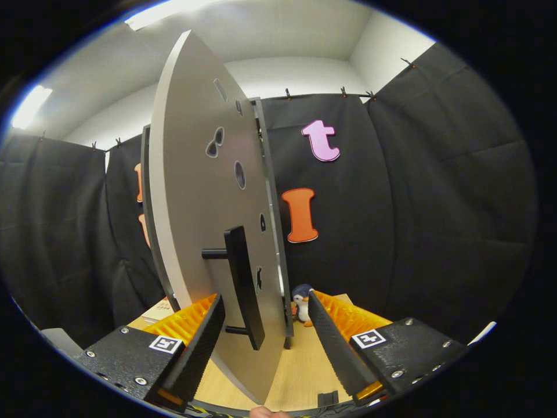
I want the one farther from the camera, point (108, 205) or point (166, 346).
1. point (166, 346) 2. point (108, 205)
2
What's the distance between point (420, 267) and point (119, 188)?
1. 1981 mm 2. 1066 mm
1
Find the depth of point (420, 267).
1. 1275 mm 2. 3413 mm 3. 2086 mm 4. 779 mm
4
